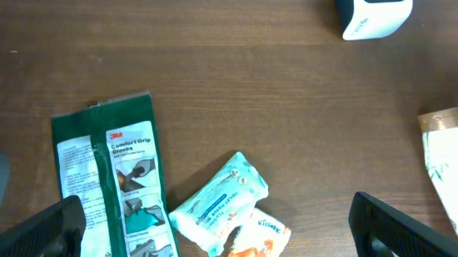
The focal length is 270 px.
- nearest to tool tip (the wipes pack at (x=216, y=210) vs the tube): the wipes pack
